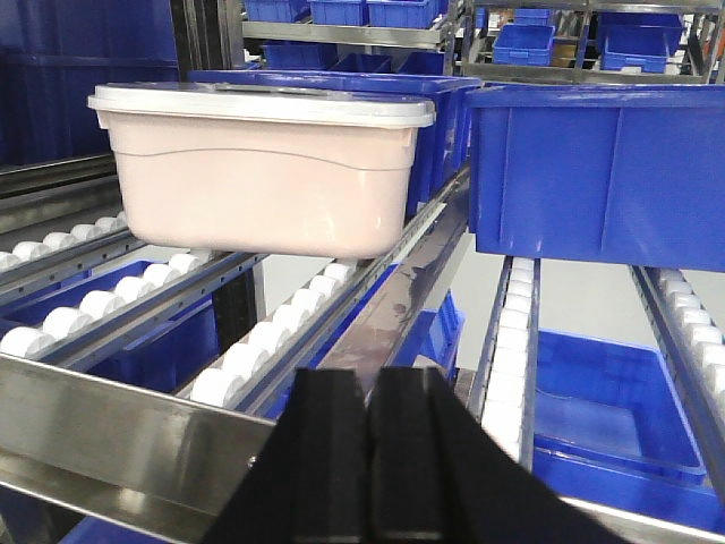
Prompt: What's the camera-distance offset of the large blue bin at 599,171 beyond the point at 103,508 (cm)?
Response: 22.0 cm

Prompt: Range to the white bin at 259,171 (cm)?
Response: 50.9 cm

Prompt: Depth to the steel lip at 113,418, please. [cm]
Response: 30.1 cm

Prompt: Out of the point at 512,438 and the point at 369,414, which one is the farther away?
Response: the point at 512,438

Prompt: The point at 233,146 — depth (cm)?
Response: 50.0 cm

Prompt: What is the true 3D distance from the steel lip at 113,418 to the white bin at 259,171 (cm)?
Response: 26.7 cm

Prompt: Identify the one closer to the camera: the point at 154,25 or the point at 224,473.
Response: the point at 224,473

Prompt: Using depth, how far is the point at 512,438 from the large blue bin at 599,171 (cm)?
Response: 33.2 cm

